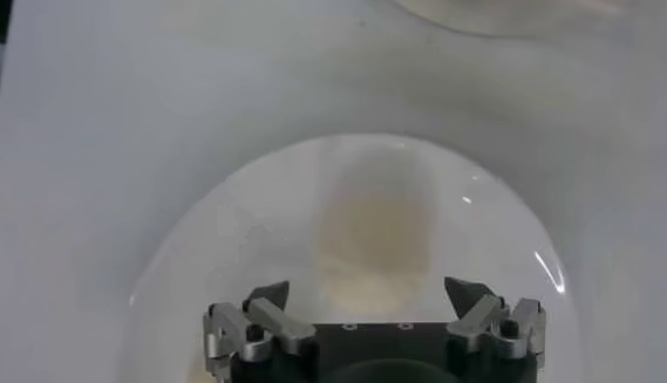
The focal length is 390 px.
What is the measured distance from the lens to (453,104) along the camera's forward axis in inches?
11.19

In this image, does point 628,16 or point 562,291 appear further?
point 628,16

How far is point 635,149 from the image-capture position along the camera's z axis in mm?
302

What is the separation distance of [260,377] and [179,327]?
139mm

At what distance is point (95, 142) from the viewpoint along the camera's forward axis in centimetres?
25.5

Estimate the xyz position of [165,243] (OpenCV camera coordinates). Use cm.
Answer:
(-10.6, 3.3, 24.7)

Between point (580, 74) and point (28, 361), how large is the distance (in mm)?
439

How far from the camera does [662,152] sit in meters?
0.30

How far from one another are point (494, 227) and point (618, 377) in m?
0.17

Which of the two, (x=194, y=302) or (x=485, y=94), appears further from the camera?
(x=485, y=94)

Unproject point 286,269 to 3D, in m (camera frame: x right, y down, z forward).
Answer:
(-0.031, 0.053, 0.261)

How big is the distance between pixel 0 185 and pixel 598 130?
1.392 feet

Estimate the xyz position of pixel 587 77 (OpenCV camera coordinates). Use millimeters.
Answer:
(203, -91, 298)

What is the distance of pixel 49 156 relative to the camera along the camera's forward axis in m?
0.25

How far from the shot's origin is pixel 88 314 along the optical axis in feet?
0.83

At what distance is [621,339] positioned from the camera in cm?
29.8

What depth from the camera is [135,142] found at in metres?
0.26

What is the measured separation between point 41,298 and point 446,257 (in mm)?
267

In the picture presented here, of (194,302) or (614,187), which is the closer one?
(194,302)

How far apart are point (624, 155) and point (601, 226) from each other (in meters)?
0.06

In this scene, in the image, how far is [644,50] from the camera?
304 mm
